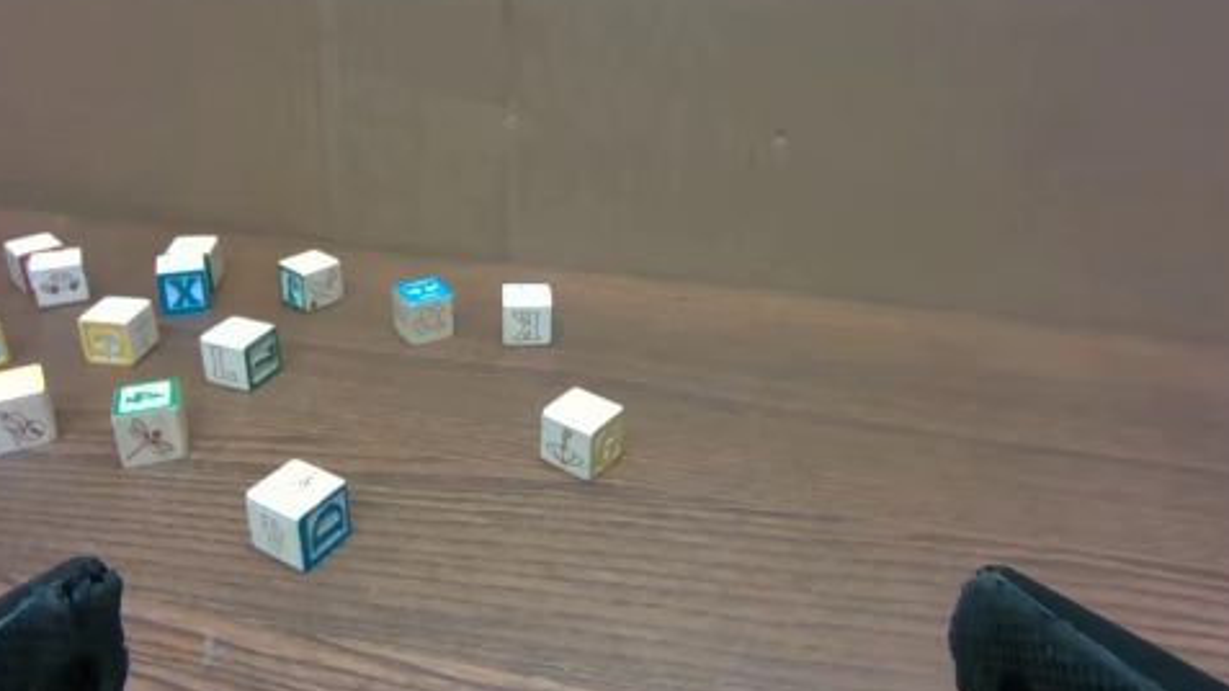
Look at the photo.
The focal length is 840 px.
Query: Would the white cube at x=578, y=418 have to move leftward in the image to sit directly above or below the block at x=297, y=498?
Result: yes
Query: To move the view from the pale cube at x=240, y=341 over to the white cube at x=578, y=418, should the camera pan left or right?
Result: right
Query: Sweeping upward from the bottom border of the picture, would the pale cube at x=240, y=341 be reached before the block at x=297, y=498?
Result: no
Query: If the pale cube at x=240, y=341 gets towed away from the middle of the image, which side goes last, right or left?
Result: right
